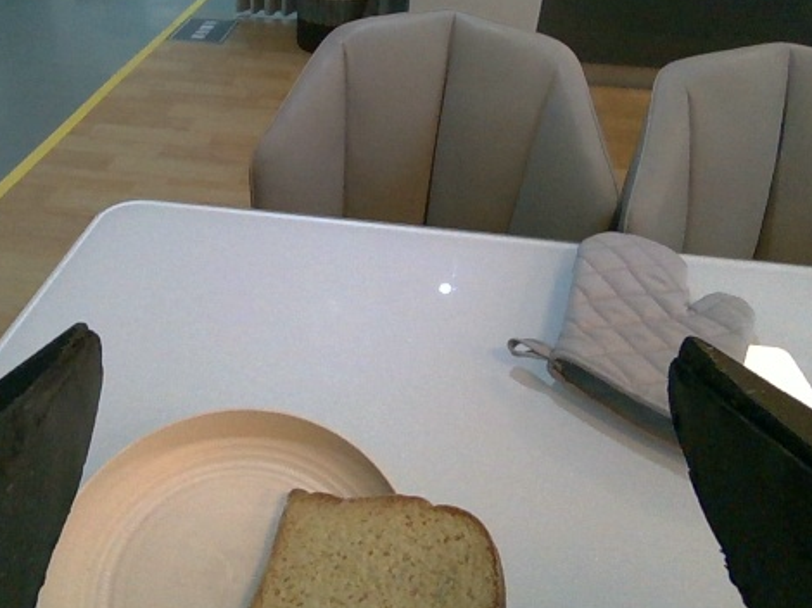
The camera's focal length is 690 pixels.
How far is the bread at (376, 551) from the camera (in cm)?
41.0
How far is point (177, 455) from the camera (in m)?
0.486
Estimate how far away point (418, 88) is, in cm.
89.2
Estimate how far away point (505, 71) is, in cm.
85.6
